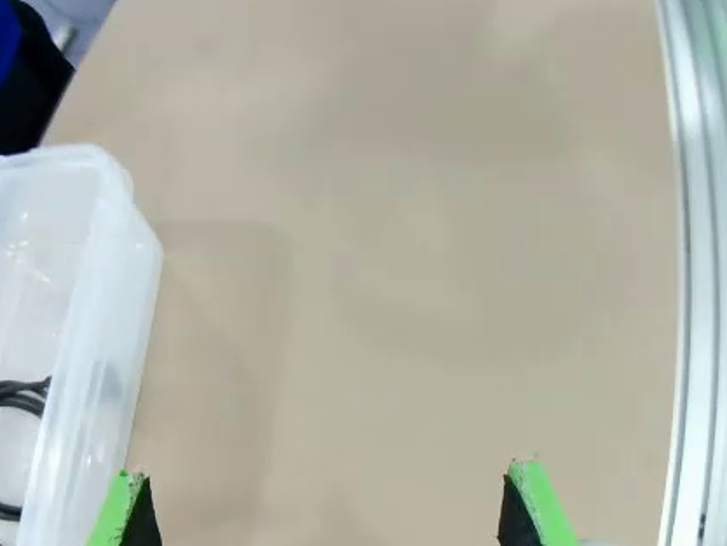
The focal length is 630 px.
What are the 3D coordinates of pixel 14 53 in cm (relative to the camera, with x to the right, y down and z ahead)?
(-49.8, -32.9, 78.2)

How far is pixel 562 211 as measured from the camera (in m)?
0.45

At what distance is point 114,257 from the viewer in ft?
1.29

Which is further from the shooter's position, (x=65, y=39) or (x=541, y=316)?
(x=65, y=39)

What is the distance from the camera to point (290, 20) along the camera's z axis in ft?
1.93

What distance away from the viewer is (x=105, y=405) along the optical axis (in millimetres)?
407

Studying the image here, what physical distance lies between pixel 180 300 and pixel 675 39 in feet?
2.11

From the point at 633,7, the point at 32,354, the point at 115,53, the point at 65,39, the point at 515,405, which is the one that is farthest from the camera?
the point at 65,39

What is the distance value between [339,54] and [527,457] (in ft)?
1.25

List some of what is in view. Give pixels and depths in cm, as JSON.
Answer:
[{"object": "box", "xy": [107, 204], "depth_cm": 38.6}]

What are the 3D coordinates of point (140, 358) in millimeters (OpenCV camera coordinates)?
(-169, 64, 456)

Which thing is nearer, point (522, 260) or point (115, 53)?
point (522, 260)

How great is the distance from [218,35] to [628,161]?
0.41 meters

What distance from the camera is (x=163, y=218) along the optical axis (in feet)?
1.69

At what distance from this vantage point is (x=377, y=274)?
454mm

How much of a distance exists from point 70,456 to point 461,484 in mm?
244

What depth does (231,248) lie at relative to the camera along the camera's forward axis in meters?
0.49

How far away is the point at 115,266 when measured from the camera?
40.1 centimetres
